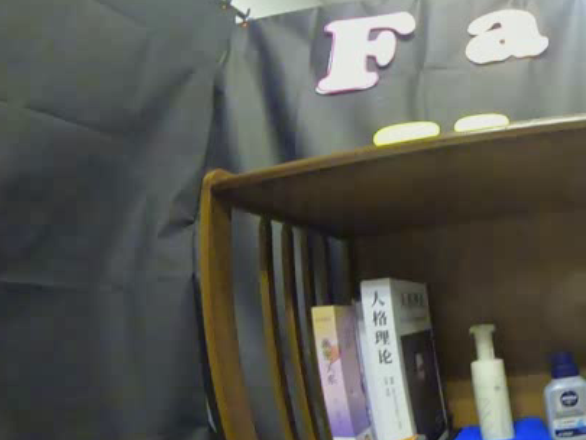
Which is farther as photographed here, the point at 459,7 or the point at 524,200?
the point at 459,7

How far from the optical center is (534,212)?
61.9 cm

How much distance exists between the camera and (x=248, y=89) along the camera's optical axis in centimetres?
141.5

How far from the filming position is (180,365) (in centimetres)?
97.4

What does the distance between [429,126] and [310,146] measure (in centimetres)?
32.9

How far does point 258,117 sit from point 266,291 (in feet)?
3.024

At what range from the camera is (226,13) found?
62.87 inches

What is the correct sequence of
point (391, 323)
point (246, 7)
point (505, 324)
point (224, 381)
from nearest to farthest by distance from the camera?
point (224, 381)
point (391, 323)
point (505, 324)
point (246, 7)

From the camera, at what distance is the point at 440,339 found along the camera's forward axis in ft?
2.181

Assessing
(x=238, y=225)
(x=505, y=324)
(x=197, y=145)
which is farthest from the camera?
(x=197, y=145)

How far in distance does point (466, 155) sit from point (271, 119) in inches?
40.76

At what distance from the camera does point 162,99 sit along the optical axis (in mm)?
1272

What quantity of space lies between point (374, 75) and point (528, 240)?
2.949ft

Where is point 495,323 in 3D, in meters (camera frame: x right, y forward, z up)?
(0.289, 0.630, -0.176)

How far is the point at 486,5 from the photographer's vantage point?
1.363m

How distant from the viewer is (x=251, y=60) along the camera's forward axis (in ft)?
4.878

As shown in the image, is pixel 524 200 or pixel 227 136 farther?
pixel 227 136

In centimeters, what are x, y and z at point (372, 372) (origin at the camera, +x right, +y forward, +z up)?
(7.9, 50.4, -19.3)

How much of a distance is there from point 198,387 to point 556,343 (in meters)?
0.746

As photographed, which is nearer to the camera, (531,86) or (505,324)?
(505,324)

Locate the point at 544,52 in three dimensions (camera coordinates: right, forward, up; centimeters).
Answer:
(68.9, 120.2, 60.0)

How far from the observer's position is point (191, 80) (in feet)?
4.516

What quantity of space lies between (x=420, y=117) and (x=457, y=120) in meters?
0.107
